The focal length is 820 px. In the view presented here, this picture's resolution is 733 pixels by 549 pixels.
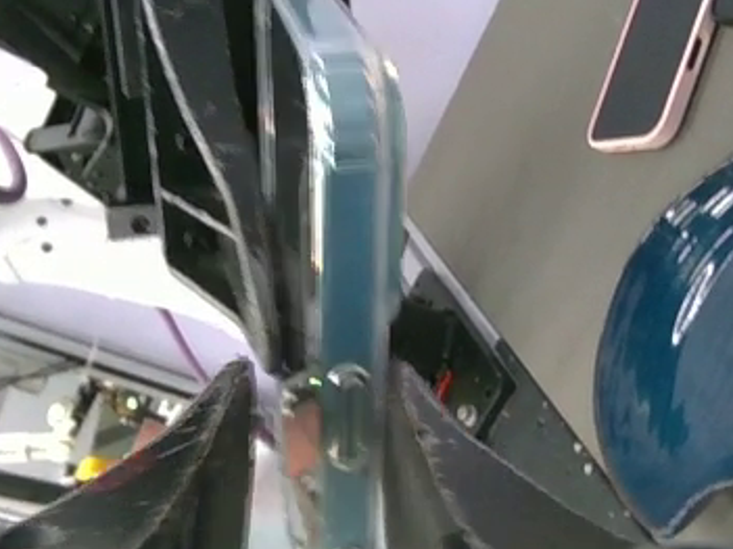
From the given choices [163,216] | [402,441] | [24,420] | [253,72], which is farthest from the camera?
[24,420]

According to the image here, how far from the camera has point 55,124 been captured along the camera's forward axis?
0.37 metres

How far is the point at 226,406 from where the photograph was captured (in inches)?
4.54

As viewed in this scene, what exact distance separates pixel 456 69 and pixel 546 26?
7.26 inches

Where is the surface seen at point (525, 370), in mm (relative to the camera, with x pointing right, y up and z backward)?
(99, -60, -515)

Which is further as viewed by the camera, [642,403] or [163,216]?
[642,403]

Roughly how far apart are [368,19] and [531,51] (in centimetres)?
19.9

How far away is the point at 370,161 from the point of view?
4.44 inches

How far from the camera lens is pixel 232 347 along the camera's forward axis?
0.91m

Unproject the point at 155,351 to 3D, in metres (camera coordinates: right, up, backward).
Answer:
(-0.231, -0.084, -0.888)

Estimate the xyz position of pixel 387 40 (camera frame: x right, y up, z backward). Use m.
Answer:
(0.020, 0.233, -0.812)

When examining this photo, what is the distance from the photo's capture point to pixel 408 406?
118mm

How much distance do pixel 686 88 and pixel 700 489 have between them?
0.23 metres

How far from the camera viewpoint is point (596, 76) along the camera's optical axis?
1.837 ft

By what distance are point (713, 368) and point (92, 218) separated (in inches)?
14.80

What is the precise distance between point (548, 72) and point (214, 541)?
59.4 cm

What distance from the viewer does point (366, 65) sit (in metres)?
0.11

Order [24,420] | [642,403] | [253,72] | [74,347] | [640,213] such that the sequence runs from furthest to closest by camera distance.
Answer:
[24,420] → [74,347] → [640,213] → [642,403] → [253,72]

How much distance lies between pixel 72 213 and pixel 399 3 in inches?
16.63

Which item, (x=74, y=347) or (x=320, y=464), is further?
(x=74, y=347)

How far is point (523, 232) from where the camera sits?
580mm

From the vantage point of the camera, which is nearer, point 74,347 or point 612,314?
point 612,314

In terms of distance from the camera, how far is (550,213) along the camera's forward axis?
55.3cm
